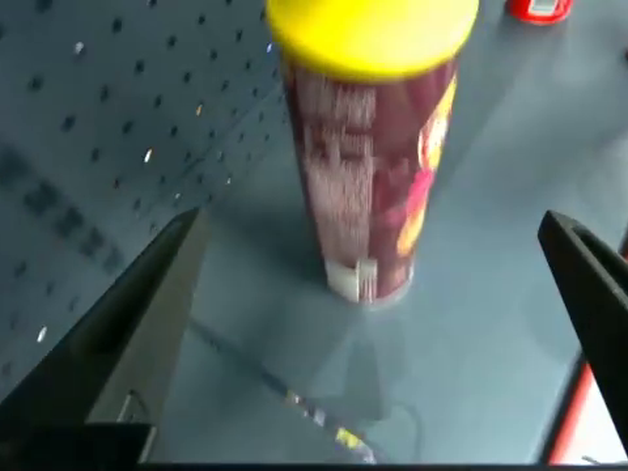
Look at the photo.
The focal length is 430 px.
estimated depth of the surface at (298, 278) = 33 centimetres
estimated depth of the surface at (246, 139) = 37 centimetres
estimated depth of the surface at (340, 233) = 23 centimetres
estimated depth of the surface at (245, 123) = 36 centimetres
